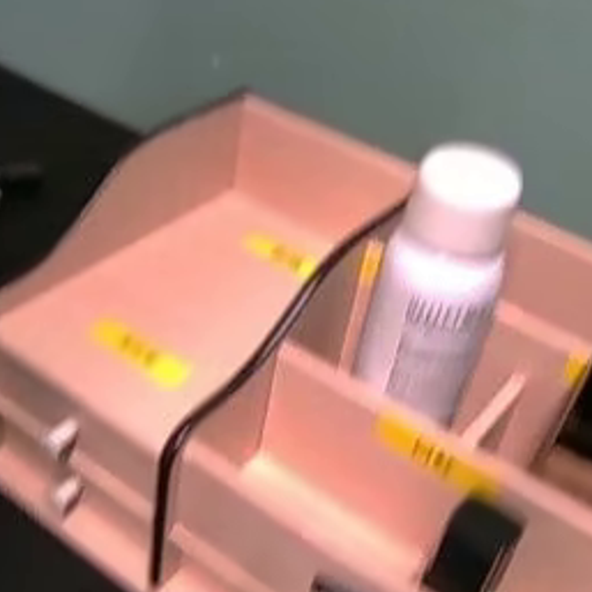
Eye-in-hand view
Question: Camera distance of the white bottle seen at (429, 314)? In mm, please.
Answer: 315

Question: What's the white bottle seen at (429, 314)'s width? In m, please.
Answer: 0.040

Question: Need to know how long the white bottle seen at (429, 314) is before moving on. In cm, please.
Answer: 9.6

